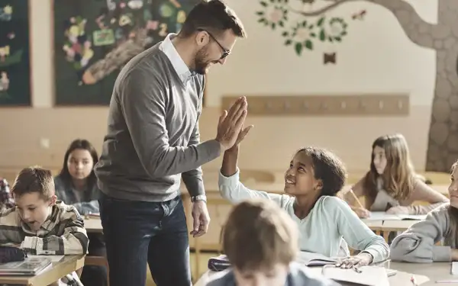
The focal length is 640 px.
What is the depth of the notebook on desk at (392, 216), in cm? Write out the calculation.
Opposite edges: (369, 216), (426, 215)
Physical size ≈ 33.0 cm
Size in the image = √((426 - 369)² + (216 - 215)²) = 57 px
Depth = focal length × physical size / size in the image = 640 × 33.0 / 57 = 370.5 cm
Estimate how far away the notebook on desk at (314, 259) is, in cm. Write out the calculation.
Opposite edges: (297, 257), (335, 263)
Physical size ≈ 13.3 cm
Size in the image = √((335 - 297)² + (263 - 257)²) = 38 px
Depth = focal length × physical size / size in the image = 640 × 13.3 / 38 = 224.0 cm
